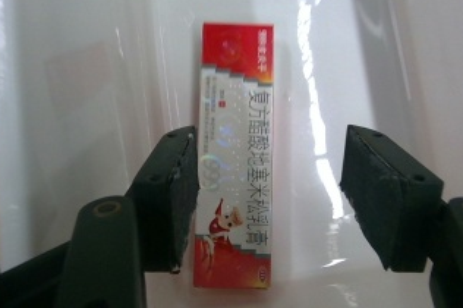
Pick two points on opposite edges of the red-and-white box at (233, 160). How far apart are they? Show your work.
Real size: about 13.8 cm
Edges: (231, 286), (236, 25)
Size in pixels = sqrt((236 - 231)^2 + (286 - 25)^2) = 261 px
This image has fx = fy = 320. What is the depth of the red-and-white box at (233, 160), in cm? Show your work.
Distance from the camera = focal length * real size / size in pixels = 320 * 13.8 / 261 = 16.9 cm
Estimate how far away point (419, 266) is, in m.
0.075
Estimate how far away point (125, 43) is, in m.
0.201
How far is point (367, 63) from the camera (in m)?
0.202
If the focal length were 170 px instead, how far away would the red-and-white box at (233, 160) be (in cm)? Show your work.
Distance from the camera = focal length * real size / size in pixels = 170 * 13.8 / 261 = 9.0 cm
